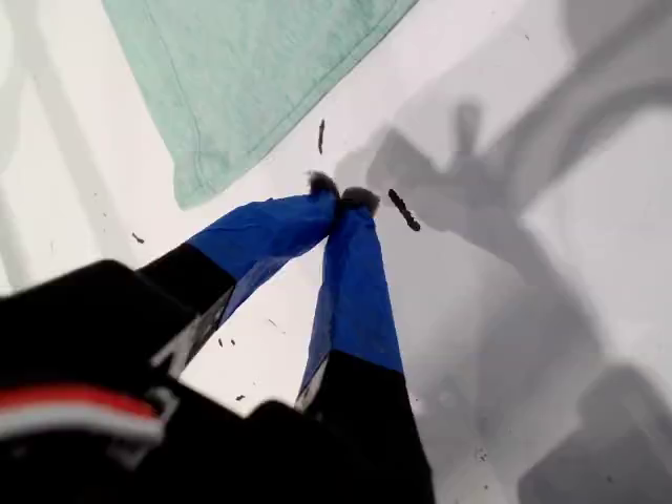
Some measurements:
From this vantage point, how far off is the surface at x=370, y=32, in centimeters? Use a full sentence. The distance from the camera to the surface at x=370, y=32 is 16.9 centimeters.
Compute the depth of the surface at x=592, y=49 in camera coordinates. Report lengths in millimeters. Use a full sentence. The camera sees the surface at x=592, y=49 at a depth of 136 millimeters.
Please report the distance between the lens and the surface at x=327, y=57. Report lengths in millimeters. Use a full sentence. The surface at x=327, y=57 is at a depth of 181 millimeters.
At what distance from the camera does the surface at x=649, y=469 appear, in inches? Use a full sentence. Seen from the camera, the surface at x=649, y=469 lies at a depth of 6.0 inches.
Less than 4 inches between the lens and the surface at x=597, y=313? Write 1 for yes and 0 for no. 0
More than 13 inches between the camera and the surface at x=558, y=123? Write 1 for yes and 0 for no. 0
